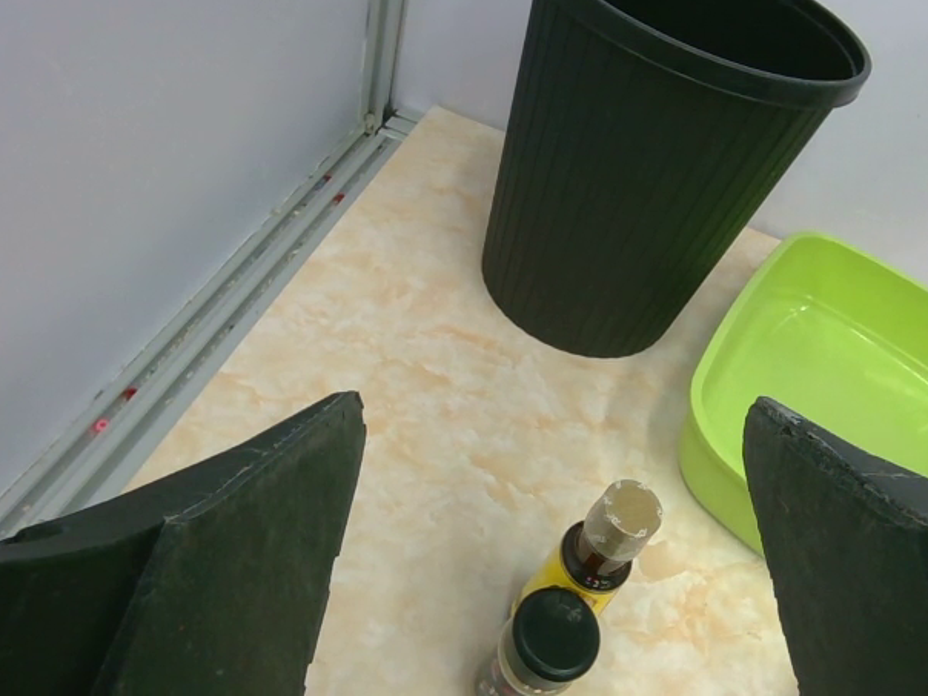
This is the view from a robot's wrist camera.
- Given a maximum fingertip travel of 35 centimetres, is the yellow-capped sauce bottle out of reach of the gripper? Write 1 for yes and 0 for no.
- 0
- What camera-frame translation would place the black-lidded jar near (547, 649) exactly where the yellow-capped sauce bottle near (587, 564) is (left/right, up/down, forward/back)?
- right 1.9 centimetres; up 2.9 centimetres; forward 2.2 centimetres
